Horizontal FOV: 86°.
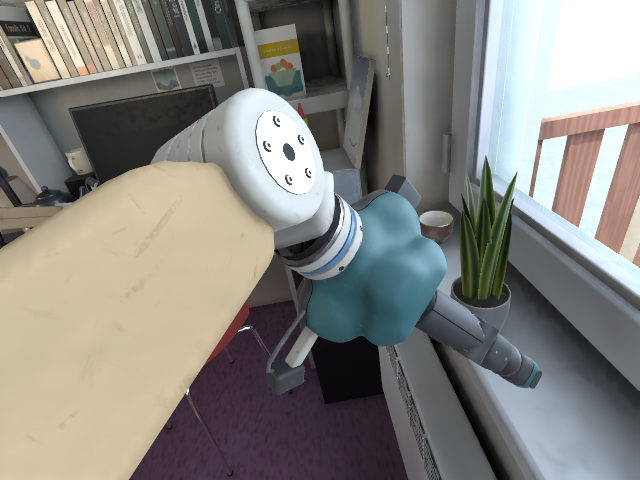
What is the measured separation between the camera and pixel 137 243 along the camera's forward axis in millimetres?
109

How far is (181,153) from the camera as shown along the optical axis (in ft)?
0.543

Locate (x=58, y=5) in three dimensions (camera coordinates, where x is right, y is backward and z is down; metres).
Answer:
(-0.844, -1.111, -0.757)

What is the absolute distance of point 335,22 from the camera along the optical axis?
1.347m

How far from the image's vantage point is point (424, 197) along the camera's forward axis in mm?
799

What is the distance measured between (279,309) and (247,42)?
144.3 centimetres

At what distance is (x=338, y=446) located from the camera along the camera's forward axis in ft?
4.341

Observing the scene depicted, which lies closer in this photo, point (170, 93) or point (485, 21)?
point (485, 21)

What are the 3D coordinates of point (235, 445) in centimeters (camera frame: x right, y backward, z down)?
(-34.1, -138.9, 82.9)

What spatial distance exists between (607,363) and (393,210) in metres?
0.379

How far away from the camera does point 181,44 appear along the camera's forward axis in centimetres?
117.9

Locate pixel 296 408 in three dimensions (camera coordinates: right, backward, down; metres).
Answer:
(-0.101, -1.485, 0.727)

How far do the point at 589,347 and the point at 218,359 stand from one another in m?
1.675

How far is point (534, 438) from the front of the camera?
1.186 feet

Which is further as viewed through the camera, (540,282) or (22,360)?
(540,282)

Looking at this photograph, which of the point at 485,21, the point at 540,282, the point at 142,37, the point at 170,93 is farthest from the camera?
the point at 170,93

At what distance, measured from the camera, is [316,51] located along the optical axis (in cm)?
143.2

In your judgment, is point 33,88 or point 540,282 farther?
point 33,88

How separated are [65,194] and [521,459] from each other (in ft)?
5.124

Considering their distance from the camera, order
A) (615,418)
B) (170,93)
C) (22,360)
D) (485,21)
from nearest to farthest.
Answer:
1. (22,360)
2. (615,418)
3. (485,21)
4. (170,93)

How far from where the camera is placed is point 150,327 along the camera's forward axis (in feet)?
0.350

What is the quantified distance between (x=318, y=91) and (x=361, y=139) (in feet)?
1.087

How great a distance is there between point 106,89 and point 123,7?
41.7cm
